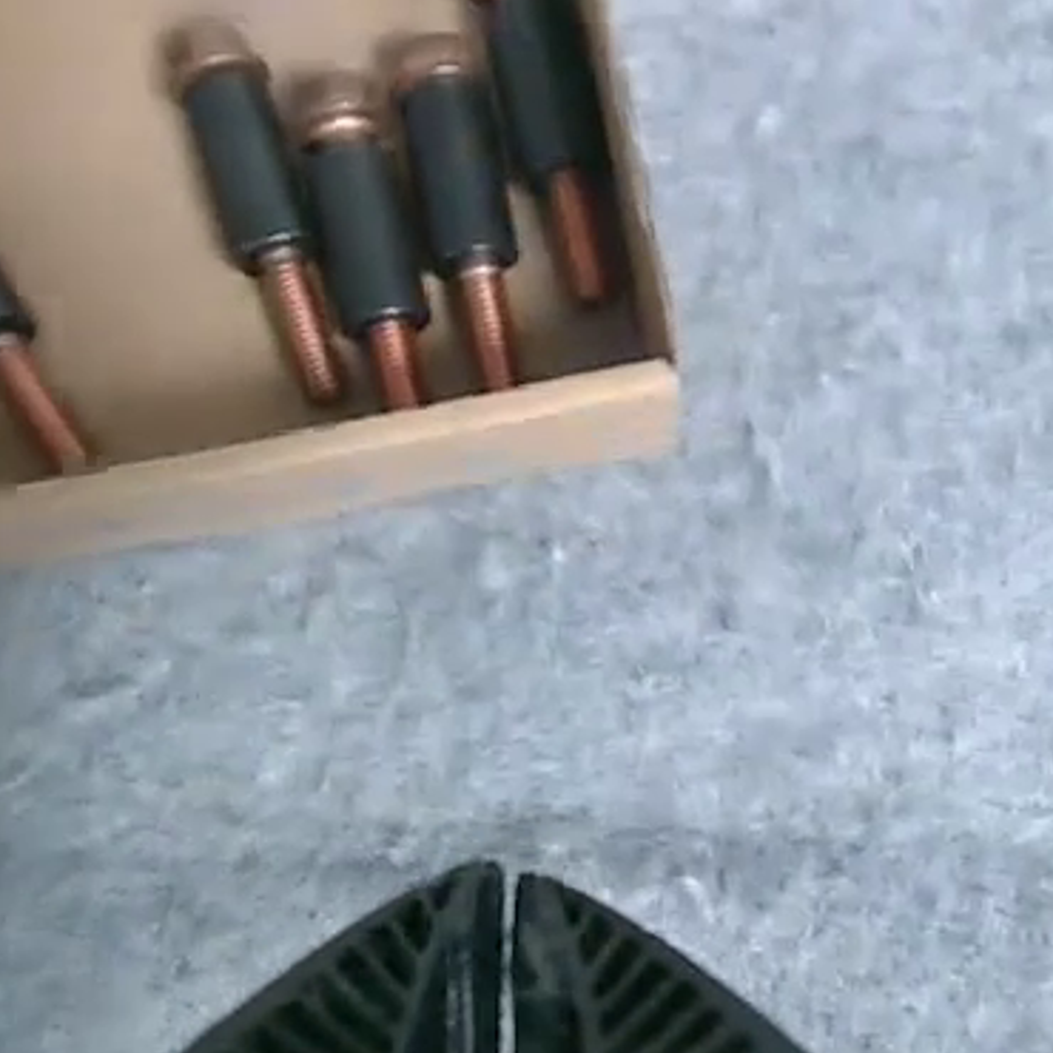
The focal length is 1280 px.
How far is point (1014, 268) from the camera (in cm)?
26.1
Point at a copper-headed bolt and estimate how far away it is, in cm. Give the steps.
Location: (217, 78)
Endpoints: (221, 225), (296, 199)
Span in pixels = √((296 − 221)² + (225 − 199)²) = 79 px
True span ≈ 1.6 cm
Distance = focal length × true span / span in pixels = 1280 × 1.6 / 79 = 25.9 cm
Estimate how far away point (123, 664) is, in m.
0.262
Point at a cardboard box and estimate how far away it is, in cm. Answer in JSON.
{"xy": [29, 83], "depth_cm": 26.4}
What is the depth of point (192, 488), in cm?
21.5
